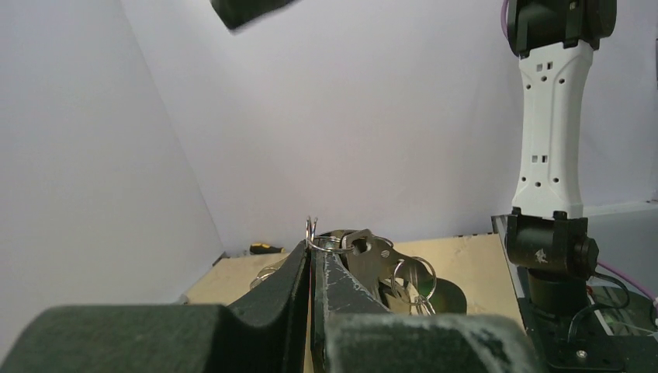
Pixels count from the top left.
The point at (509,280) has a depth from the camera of 531mm.
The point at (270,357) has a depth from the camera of 49mm.
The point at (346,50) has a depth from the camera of 681mm.
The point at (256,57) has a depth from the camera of 747mm.
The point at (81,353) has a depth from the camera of 31mm.
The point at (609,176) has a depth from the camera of 617mm.
